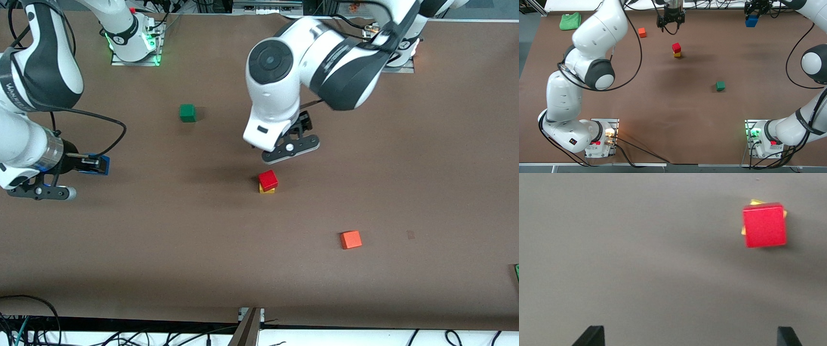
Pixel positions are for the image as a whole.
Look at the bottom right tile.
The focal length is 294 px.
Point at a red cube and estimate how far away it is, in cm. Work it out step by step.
Position in the image: (764, 226)
Edge pixels: (744, 226), (785, 223)
Span in the image = sqrt((785 - 744)^2 + (226 - 223)^2) = 41 px
Actual span: about 4.9 cm
Depth = focal length * actual span / span in the image = 294 * 4.9 / 41 = 35.1 cm
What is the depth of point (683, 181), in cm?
45.8
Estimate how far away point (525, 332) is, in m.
0.54
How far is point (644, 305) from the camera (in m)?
0.50
